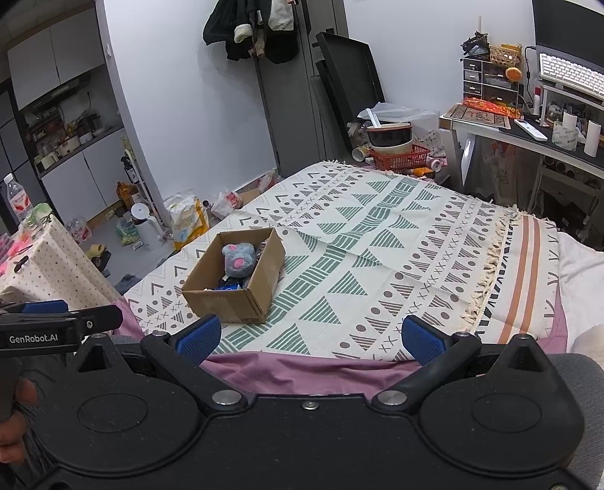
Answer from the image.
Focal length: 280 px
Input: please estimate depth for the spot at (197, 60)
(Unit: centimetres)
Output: 131.8
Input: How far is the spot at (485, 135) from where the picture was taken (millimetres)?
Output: 631
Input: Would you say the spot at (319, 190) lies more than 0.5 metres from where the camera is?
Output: yes
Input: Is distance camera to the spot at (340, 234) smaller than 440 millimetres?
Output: no
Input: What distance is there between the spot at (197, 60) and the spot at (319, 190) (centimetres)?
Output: 125.0
